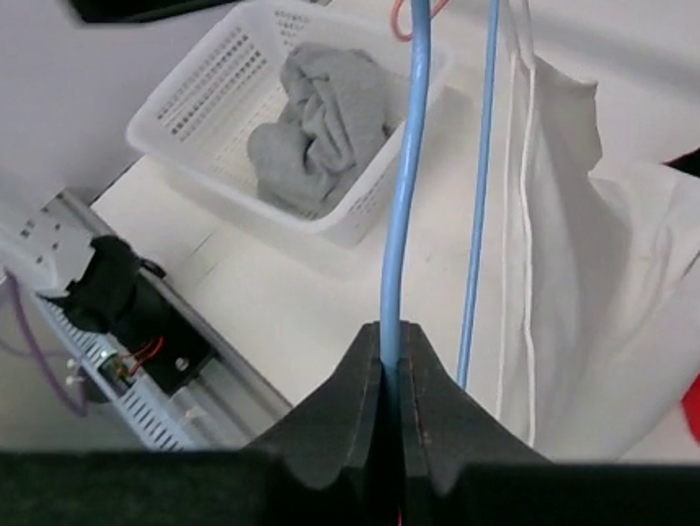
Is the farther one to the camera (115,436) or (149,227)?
(149,227)

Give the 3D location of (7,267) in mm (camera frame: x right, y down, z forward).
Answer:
(-297, 3, 572)

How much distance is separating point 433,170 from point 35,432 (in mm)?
536

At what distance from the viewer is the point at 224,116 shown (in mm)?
863

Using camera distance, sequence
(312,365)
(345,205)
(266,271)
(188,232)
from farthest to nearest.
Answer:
1. (188,232)
2. (266,271)
3. (312,365)
4. (345,205)

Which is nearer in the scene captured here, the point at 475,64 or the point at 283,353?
the point at 283,353

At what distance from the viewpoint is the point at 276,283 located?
0.718m

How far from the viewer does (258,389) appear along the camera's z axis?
2.150 ft

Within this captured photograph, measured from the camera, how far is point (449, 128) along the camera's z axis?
29.26 inches

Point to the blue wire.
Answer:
(418, 105)

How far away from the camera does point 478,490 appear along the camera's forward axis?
0.032m

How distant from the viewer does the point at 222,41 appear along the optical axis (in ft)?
2.711

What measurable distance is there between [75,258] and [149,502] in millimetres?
618

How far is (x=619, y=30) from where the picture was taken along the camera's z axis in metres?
0.727

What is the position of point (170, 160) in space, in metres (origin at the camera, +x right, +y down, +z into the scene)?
(-0.200, -0.115, 0.729)

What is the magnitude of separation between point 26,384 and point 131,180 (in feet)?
0.971

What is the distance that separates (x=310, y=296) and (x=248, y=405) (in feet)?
0.427

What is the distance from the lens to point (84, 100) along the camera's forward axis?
0.867 meters

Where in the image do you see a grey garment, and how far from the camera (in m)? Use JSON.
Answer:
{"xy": [322, 129], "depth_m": 0.709}
